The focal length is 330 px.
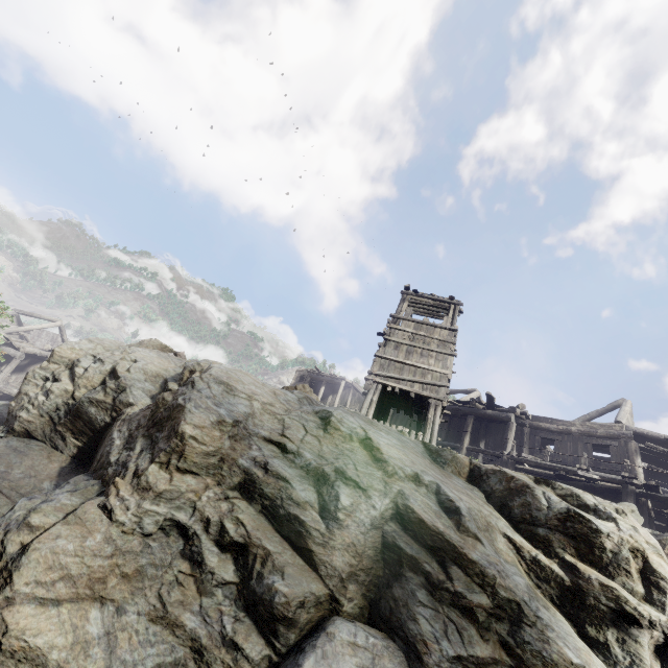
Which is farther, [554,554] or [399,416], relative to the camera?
[399,416]

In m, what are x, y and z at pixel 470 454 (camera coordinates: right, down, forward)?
(8.52, 7.54, 20.89)

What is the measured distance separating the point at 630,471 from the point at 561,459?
111 inches

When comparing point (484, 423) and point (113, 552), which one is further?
point (484, 423)

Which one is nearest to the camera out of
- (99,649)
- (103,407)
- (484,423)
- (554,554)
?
(99,649)

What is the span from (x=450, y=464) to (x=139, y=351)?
10.7 m

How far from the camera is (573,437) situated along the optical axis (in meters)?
18.1

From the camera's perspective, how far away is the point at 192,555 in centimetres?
532

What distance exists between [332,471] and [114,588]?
143 inches

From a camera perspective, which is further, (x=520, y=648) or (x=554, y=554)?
(x=554, y=554)

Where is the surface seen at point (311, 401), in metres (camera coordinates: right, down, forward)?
(-0.63, 1.88, 9.30)

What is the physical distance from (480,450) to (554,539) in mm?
12288

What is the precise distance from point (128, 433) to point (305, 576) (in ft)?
15.4

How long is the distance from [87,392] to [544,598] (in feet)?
39.3

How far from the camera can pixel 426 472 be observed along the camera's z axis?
7.25 metres

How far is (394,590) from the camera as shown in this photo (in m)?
5.62

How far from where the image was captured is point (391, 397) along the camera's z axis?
17.1 metres

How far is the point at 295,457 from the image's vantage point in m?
6.71

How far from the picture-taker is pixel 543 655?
515 centimetres

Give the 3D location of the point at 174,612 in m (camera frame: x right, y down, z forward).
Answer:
(-2.23, 3.90, 4.69)

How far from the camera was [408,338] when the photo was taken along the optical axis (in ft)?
55.3

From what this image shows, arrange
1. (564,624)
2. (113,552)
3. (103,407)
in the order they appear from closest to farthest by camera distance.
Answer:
1. (113,552)
2. (564,624)
3. (103,407)

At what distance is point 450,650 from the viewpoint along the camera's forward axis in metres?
4.80
